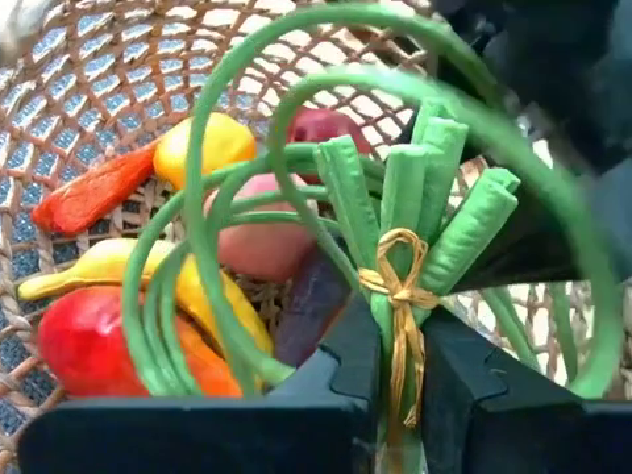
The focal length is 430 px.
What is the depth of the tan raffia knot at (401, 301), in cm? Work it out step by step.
Real span ≈ 3.4 cm
Endpoints: (387, 232), (421, 394)
Apparent span = √((421 - 387)² + (394 - 232)²) = 166 px
Distance = focal length × real span / apparent span = 430 × 3.4 / 166 = 8.8 cm
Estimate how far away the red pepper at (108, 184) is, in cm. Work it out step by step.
Real span ≈ 7.3 cm
Endpoints: (43, 228), (153, 154)
Apparent span = √((153 - 43)² + (228 - 154)²) = 133 px
Distance = focal length × real span / apparent span = 430 × 7.3 / 133 = 23.6 cm
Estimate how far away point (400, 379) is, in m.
0.09
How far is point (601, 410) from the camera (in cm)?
3.5
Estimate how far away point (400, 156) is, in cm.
9.0
